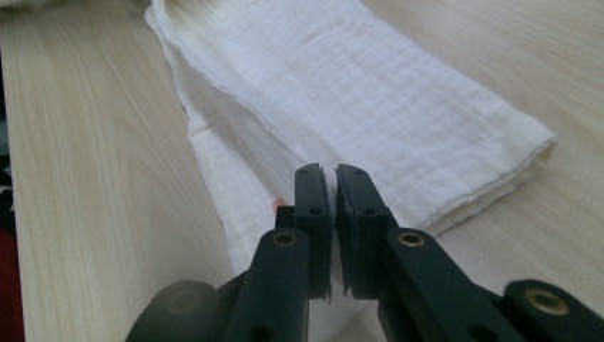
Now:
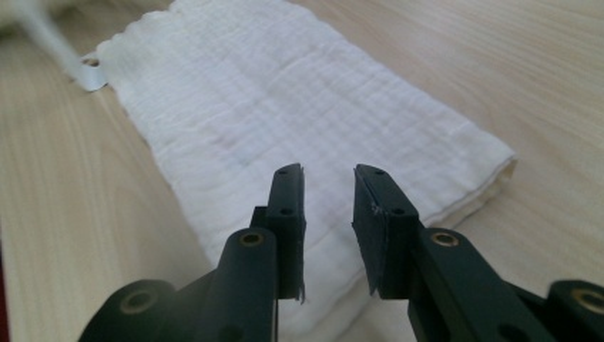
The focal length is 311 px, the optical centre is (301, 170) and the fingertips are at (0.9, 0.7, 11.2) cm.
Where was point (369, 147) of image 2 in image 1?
[396, 124]
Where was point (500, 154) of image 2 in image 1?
[539, 136]
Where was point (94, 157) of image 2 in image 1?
[108, 128]
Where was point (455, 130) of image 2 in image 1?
[489, 109]
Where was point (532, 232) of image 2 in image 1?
[565, 221]
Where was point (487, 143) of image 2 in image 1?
[525, 123]
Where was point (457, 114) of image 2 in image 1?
[492, 93]
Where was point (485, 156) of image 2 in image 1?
[521, 137]
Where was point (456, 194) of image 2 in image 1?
[489, 175]
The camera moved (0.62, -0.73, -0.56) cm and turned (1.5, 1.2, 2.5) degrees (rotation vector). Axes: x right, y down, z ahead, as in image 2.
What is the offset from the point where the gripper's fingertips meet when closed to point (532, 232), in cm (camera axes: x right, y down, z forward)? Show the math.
In image 1: (565, 221)
Lens distortion: small
Without the rotation = (565, 221) rotated by (-1.5, -1.2, -2.5) degrees = (557, 217)
Shift in x = 557 - 532 = 25 px
Pixels from centre = 557 - 301 = 256 px
Depth = (focal length * move right - pixels from centre * move ahead) / shift = (311 * 0.62 - 256 * (-0.56)) / 25 = (192.82 - (-143.36)) / 25 = 336.18 / 25 = 13.4 cm
Right of the camera = (x - centre x) * depth / focal length = (532 - 301) * 13.4 / 311 = 10.0 cm
Down from the camera = (y - centre y) * depth / focal length = (232 - 170) * 13.4 / 311 = 2.7 cm
From the fingertips = (right, down, depth) - fingertips = (10.0, 2.7, 13.4) - (0.9, 0.7, 11.2) = (9.1, 2.0, 2.2) cm
Between the fingers? no
